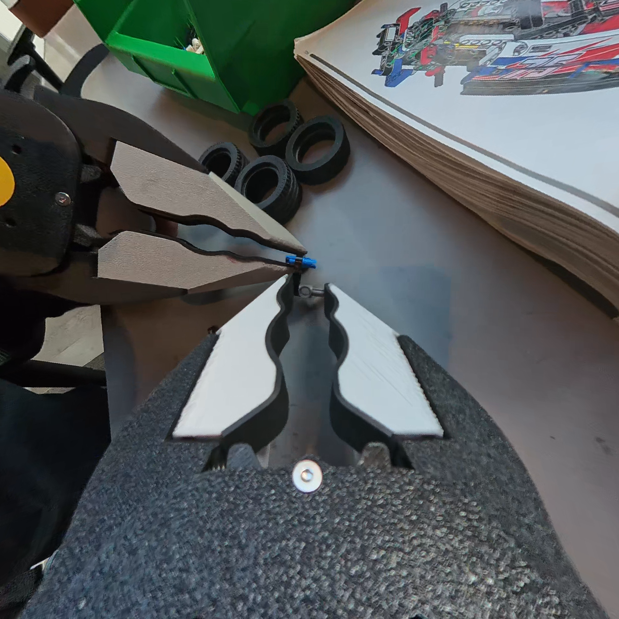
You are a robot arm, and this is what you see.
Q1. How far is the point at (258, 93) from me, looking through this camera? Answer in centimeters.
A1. 19 centimeters.

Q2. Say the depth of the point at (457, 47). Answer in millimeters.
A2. 136 millimeters.

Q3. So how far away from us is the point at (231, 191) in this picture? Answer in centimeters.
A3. 13 centimeters.

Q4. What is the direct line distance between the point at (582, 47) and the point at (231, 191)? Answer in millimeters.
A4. 164 millimeters.

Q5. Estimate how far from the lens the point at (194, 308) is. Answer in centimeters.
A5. 20 centimeters.

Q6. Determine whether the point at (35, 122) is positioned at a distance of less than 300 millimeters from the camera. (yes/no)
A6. Yes.

